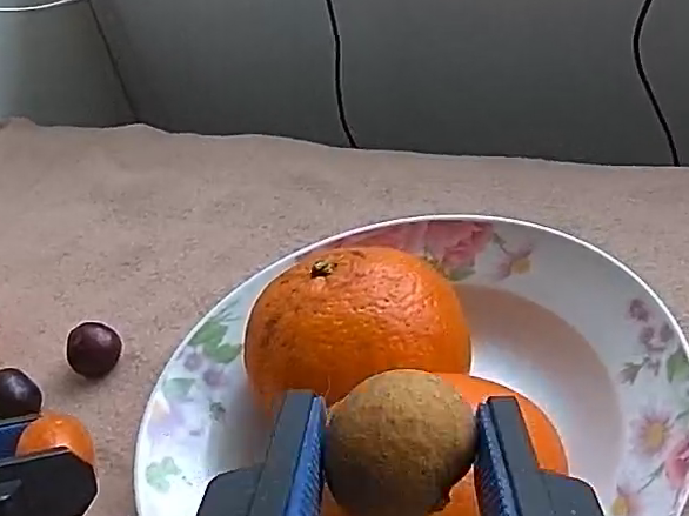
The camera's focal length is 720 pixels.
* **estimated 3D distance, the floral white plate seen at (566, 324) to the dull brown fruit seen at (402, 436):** 15.4cm
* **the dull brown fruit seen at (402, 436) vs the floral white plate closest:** the dull brown fruit
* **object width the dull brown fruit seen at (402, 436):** 2.6cm
